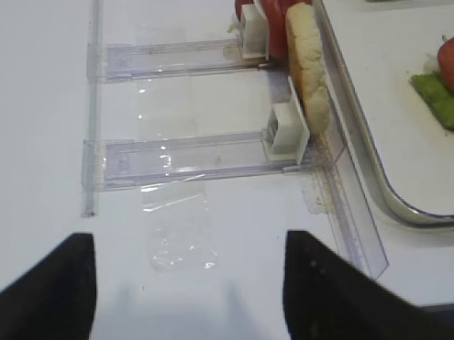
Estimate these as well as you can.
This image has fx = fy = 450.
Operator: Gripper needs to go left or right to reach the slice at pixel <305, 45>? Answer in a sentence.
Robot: The slice at pixel <305, 45> is positioned to the gripper's right.
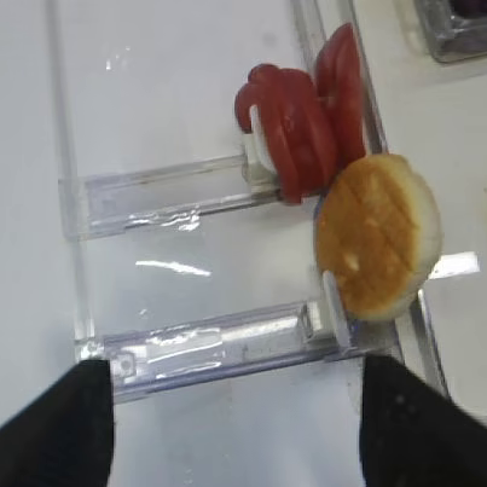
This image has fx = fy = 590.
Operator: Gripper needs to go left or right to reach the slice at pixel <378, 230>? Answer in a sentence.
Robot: The slice at pixel <378, 230> is positioned to the gripper's right.
